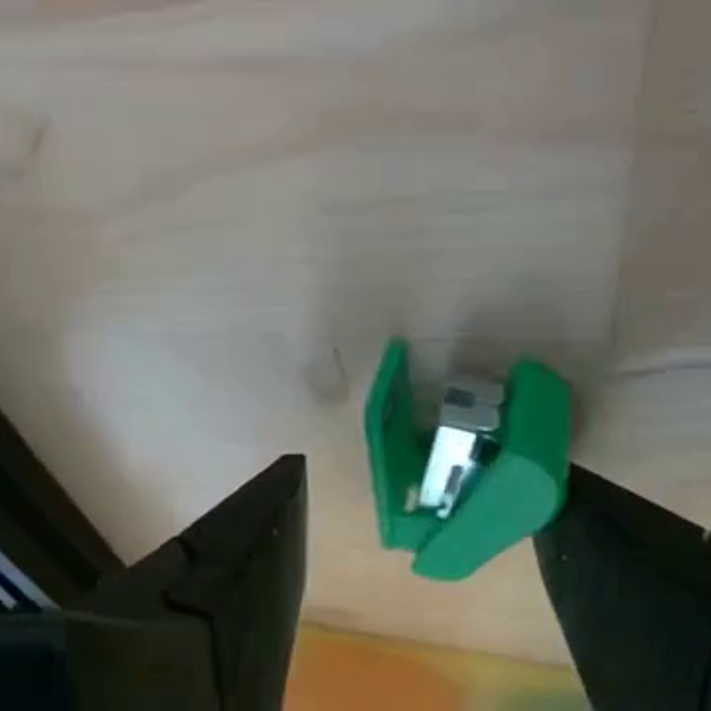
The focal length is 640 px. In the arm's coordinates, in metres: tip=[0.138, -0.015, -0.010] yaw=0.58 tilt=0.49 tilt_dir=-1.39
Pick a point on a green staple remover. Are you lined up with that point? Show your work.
Green staple remover: at (465, 465)
Spot straight below the gripper: (413, 474)
Offset right in the picture: about 0.007 m
Offset up in the picture: about 0.018 m
Picture right, in the arm's axes = (cos(yaw), sin(yaw)) = (cos(0.58), sin(0.58)) = (0.836, 0.548)
Picture up, in the arm's axes = (-sin(yaw), cos(yaw)) = (-0.548, 0.836)
Move = offset right * picture right + offset up * picture up = 0.007 * (0.836, 0.548) + 0.018 * (-0.548, 0.836) = (-0.004, 0.019) m
Target = tip + move = (0.138, -0.015) + (-0.004, 0.019) = (0.134, 0.004) m
Distance to move = sqrt((-0.004)^2 + 0.019^2) = 0.019 m
Lined up (within 0.02 m)? 0.019 < 0.02, so yes
